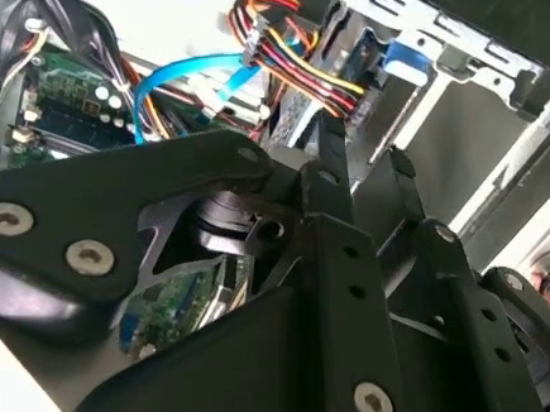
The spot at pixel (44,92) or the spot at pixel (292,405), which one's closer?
The spot at pixel (292,405)
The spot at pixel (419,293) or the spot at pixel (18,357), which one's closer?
The spot at pixel (18,357)
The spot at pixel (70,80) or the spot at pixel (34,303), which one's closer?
The spot at pixel (34,303)
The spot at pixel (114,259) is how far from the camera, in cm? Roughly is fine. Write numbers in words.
Seven centimetres
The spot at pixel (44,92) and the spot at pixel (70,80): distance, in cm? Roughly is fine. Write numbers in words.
Two centimetres
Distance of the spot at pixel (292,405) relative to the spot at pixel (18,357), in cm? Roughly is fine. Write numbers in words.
Four centimetres
